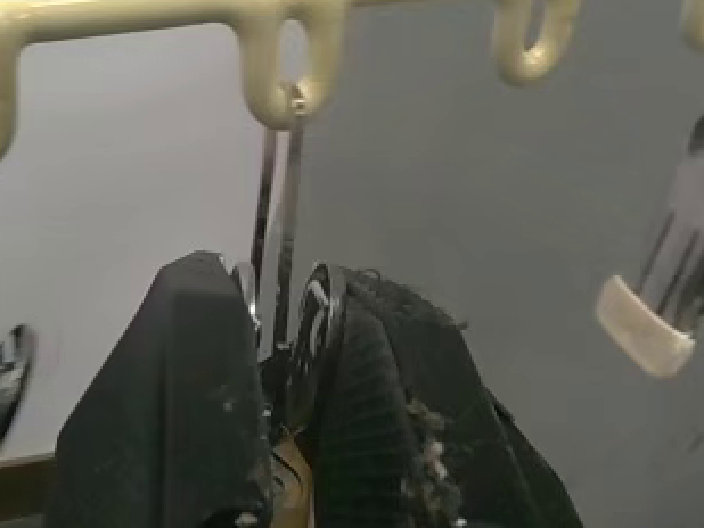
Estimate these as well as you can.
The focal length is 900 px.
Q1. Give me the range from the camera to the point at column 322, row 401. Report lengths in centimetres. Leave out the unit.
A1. 8.9

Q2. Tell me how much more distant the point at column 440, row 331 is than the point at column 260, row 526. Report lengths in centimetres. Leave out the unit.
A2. 2.1

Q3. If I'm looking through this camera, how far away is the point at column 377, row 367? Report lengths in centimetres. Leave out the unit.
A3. 7.9

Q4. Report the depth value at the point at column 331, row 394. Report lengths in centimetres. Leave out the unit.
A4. 8.6

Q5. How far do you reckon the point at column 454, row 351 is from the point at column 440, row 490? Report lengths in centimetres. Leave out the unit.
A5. 1.7

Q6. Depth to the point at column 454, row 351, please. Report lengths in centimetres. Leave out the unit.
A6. 8.2

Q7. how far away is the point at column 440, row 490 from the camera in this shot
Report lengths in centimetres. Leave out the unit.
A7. 6.8

